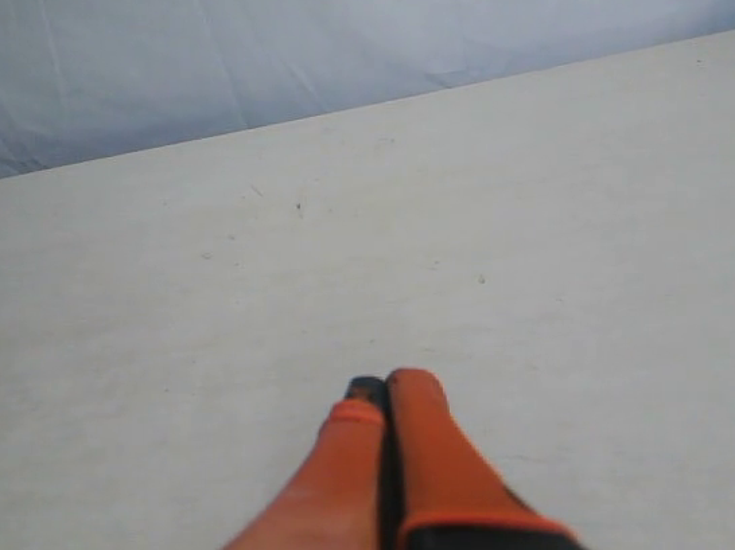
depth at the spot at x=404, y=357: 400 mm
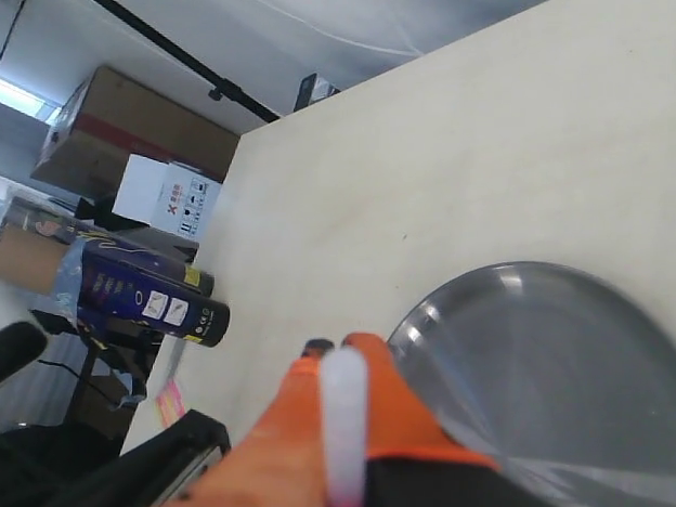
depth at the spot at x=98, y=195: 2015 mm
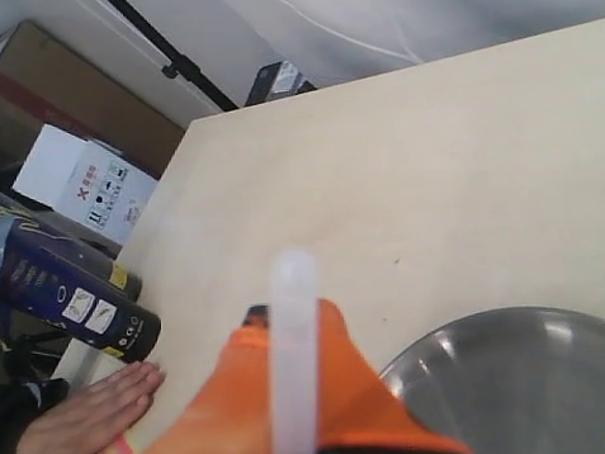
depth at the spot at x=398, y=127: 635 mm
